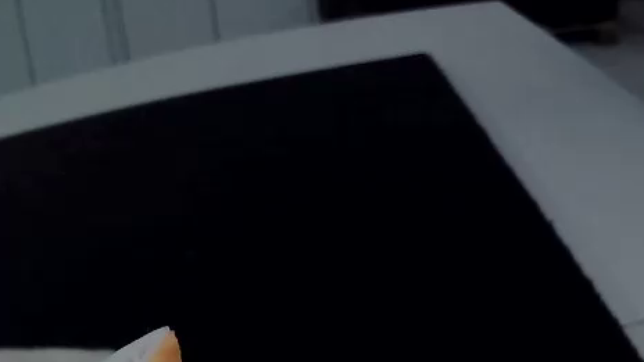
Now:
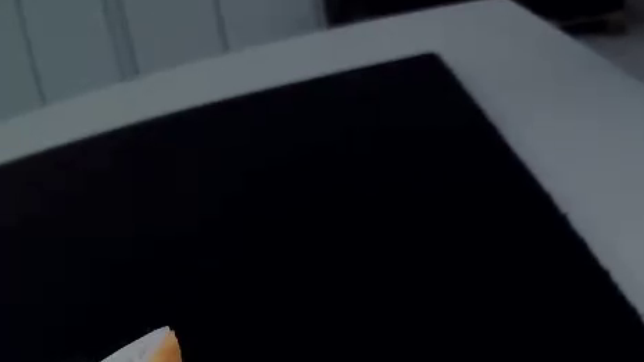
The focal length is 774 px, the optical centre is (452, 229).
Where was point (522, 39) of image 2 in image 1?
[516, 45]
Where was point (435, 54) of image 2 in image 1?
[427, 55]
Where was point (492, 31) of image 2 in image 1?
[486, 35]
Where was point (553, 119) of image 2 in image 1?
[543, 127]
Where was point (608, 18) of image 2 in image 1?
[601, 28]
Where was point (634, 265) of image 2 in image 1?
[618, 276]
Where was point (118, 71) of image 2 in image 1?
[110, 54]
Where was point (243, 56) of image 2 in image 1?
[237, 46]
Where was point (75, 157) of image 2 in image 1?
[65, 138]
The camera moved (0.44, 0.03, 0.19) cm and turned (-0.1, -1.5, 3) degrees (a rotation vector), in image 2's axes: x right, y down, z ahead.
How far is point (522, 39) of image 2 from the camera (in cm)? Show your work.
In image 1: (516, 45)
Lens distortion: too large to triangulate
Depth by eye ≈ 95.5 cm
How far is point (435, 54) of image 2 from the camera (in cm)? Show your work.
In image 1: (427, 55)
Lens distortion: small
Corrected for the turn = (427, 55) rotated by (0.1, 1.5, -3) degrees = (438, 55)
Parallax in x = 438 − 435 = 3 px, too small to triangulate
Depth by eye ≈ 87.5 cm
